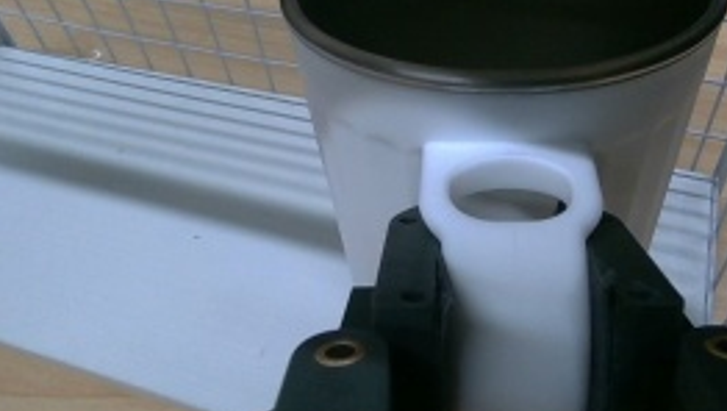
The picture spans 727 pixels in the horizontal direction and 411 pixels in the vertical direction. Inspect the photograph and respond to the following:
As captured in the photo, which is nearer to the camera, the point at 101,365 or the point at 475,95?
the point at 475,95

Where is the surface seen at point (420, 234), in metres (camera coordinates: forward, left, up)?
(0.083, -0.008, -0.004)

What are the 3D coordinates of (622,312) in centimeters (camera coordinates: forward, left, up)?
(6.6, -3.0, -1.2)

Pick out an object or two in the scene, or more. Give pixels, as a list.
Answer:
- white mug (503,106)

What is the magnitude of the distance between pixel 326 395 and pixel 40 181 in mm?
267

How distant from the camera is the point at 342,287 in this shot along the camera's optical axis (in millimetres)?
225

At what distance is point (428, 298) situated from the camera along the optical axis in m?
0.07

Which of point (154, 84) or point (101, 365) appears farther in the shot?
point (154, 84)

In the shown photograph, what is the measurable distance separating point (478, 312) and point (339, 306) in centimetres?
14.6

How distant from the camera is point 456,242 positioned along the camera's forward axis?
0.260ft

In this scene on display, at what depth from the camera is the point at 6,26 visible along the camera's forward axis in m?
0.41

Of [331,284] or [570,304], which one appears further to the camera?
[331,284]

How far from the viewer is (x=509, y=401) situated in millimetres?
78

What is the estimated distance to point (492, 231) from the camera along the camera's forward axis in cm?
7.9

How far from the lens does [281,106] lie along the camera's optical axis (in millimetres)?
301

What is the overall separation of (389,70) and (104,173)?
9.12 inches

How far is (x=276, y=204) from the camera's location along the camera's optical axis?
258 millimetres

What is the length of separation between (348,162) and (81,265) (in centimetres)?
18.0
